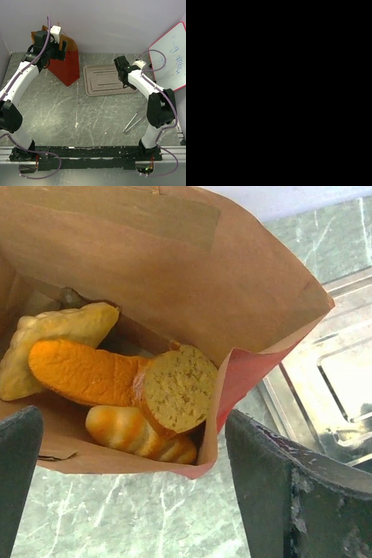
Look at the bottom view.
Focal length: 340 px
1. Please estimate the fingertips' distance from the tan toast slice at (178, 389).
It's 6.9 in.
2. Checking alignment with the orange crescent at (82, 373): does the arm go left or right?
Left, I think.
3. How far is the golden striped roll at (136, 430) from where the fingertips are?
6.4 in.
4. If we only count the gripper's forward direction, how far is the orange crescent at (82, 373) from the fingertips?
Approx. 4.8 in.
